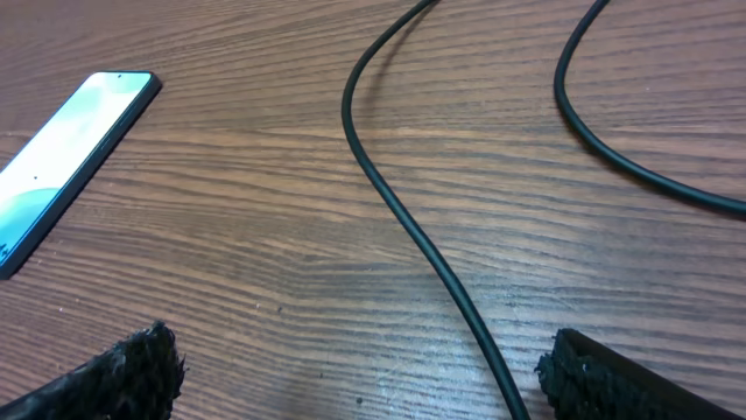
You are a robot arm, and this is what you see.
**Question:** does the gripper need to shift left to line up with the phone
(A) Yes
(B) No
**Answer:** (A)

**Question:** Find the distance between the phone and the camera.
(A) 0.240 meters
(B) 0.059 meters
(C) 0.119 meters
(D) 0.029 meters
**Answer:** (A)

